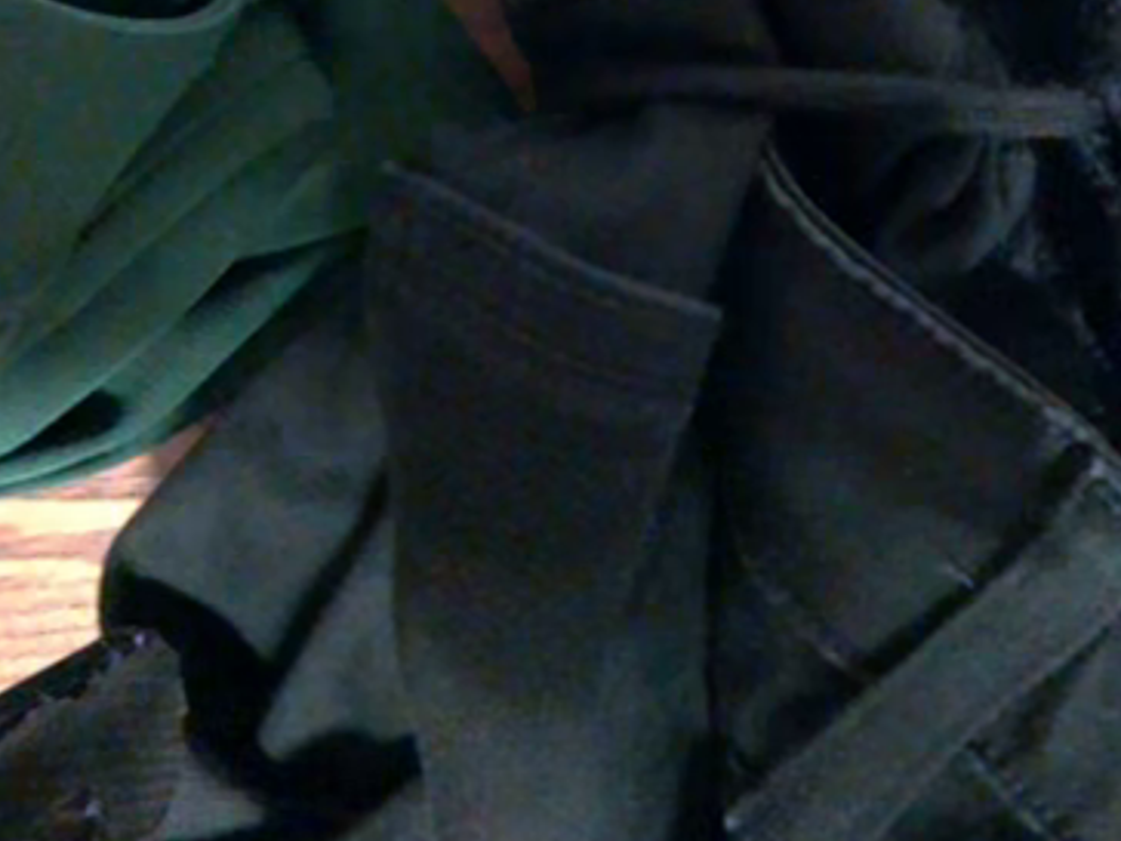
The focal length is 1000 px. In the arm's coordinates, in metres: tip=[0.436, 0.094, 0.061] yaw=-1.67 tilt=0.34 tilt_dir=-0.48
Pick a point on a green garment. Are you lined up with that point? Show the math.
Green garment: pixel (56, 44)
Spot straight below the gripper: (608, 607)
Gap right in the picture ≈ -0.050 m
Gap up in the picture ≈ 0.057 m
Picture right, in the arm's axes = (cos(yaw), sin(yaw)) = (cos(-1.67), sin(-1.67)) = (-0.099, -0.995)
Picture up, in the arm's axes = (-sin(yaw), cos(yaw)) = (0.995, -0.099)
Move = gap right * picture right + gap up * picture up = -0.050 * (-0.099, -0.995) + 0.057 * (0.995, -0.099) = (0.062, 0.044) m
Goal = tip + move = (0.436, 0.094) + (0.062, 0.044) = (0.498, 0.138) m
Distance to move = sqrt(0.062^2 + 0.044^2) = 0.076 m
Lined up (within 0.02 m)? 0.076 >= 0.02, so no
